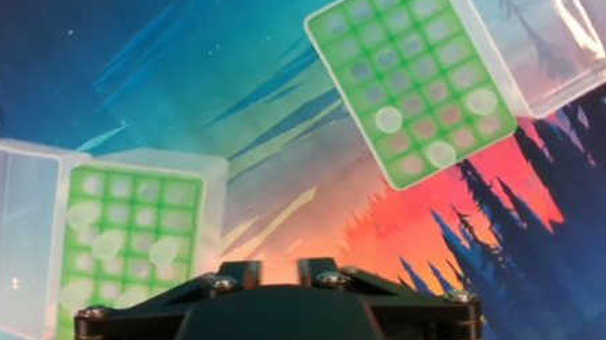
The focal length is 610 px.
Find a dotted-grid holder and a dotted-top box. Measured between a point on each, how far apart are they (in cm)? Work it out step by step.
Dotted-grid holder: at (134, 206), depth ~ 39.5 cm
Dotted-top box: at (418, 90), depth ~ 38.1 cm
Gap in the image plane ~ 19.4 cm
Depth gap = 39.5 - 38.1 = 1.4 cm
Distance = sqrt(gap in the image plane**2 + depth gap**2) = sqrt(19.4**2 + 1.4**2) = 19.5 cm
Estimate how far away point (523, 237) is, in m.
0.512
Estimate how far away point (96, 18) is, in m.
0.529
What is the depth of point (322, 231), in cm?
52.2
